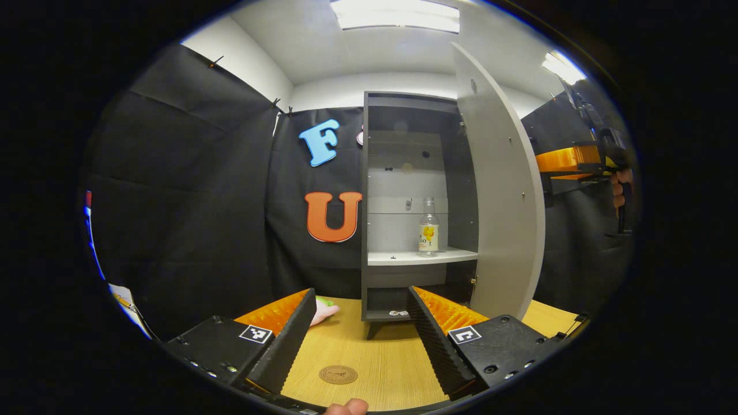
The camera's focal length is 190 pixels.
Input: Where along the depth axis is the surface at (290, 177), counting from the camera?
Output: about 38.3 inches
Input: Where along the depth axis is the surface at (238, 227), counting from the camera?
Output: about 29.7 inches
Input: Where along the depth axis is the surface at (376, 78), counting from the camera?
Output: about 59.8 inches
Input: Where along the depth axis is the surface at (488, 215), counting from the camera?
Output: about 16.3 inches
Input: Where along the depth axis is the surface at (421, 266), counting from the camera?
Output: about 27.0 inches
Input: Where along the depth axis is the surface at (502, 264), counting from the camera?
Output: about 12.9 inches
